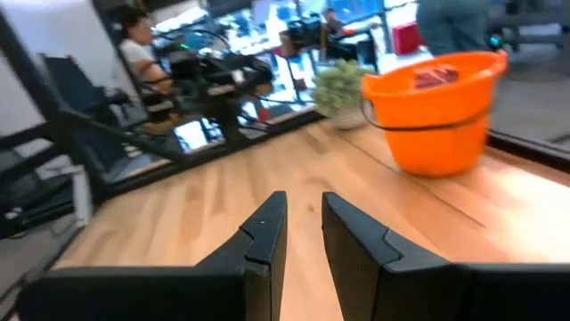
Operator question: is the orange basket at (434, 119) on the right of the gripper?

Yes.

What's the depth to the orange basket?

33 cm.

